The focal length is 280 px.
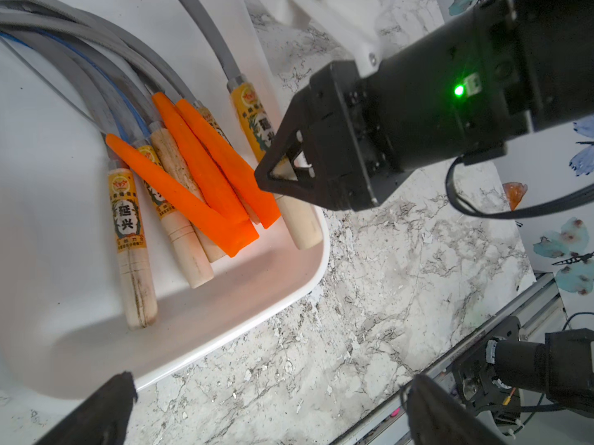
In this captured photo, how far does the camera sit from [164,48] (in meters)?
0.292

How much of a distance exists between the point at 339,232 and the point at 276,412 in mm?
208

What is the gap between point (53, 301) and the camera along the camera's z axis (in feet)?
0.638

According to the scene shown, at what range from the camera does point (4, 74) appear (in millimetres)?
207

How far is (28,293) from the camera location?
0.187 metres

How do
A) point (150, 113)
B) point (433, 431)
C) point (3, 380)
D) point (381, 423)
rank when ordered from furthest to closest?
point (381, 423) > point (150, 113) > point (3, 380) > point (433, 431)

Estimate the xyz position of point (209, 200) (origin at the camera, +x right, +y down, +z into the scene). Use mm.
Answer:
(-83, -19, 252)

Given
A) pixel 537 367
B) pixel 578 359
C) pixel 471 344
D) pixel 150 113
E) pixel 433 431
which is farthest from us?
pixel 471 344

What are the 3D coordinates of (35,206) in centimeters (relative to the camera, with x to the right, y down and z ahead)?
(-21.2, -1.3, 20.0)

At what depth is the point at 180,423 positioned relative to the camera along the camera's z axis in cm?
22.9

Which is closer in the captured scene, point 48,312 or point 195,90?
point 48,312

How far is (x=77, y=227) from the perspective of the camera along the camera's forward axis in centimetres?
21.3

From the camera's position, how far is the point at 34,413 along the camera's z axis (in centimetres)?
17.7

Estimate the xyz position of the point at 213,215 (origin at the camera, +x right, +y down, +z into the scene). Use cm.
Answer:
(-7.3, -0.5, 23.4)

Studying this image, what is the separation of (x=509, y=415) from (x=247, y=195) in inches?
20.01

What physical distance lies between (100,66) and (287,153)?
208mm

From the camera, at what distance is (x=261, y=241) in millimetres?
309

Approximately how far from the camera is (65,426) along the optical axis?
2.42 inches

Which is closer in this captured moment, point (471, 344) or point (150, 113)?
point (150, 113)

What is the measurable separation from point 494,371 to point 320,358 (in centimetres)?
30.4

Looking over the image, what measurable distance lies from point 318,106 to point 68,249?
222 millimetres

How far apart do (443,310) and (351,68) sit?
41.7 centimetres

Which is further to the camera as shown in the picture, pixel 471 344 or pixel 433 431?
pixel 471 344
